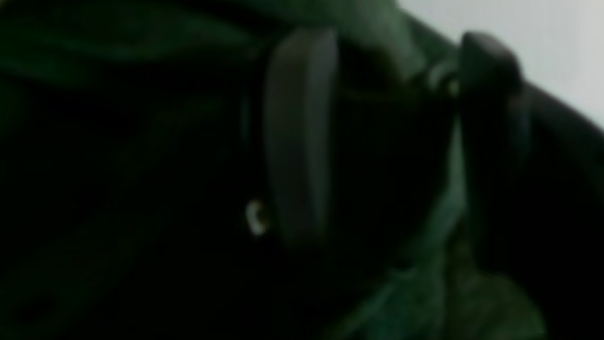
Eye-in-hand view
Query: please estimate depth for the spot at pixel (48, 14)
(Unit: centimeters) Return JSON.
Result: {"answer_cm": 14.1}
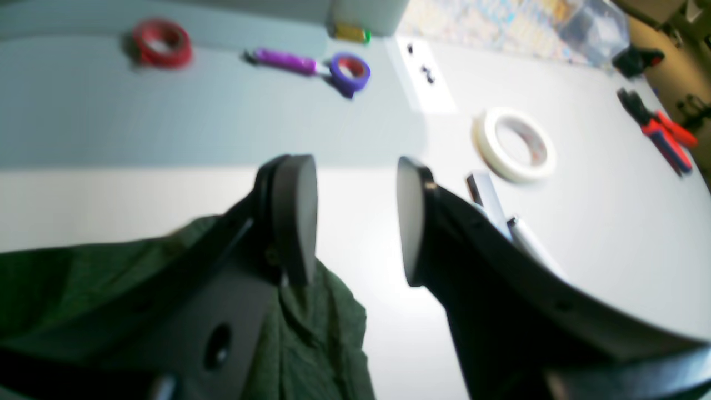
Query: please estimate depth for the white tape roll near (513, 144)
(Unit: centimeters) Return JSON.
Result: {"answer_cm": 42.3}
